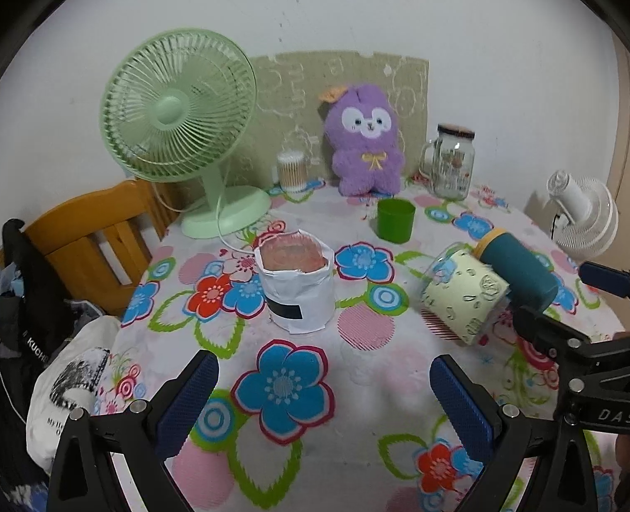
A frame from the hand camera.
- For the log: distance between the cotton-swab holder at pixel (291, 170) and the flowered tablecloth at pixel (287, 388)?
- 392 mm
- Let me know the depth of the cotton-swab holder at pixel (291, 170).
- 469 mm
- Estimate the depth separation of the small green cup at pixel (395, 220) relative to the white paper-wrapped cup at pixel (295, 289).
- 116 mm
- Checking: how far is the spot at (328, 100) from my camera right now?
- 411 mm
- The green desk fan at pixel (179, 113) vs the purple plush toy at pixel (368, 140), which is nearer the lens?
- The green desk fan
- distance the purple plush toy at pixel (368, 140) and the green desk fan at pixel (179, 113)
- 304 mm
